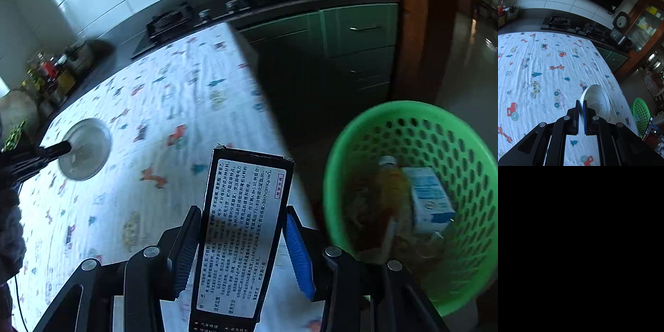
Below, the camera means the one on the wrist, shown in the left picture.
[request] How wide should I open the fingers to get around the white printed label at <240, 244> (centimetres)? Leave out the unit.
[reply] 3.4
[request] From this vantage point, how far off is the white printed label at <240, 244> (centimetres)? Leave out the unit.
[reply] 10.3
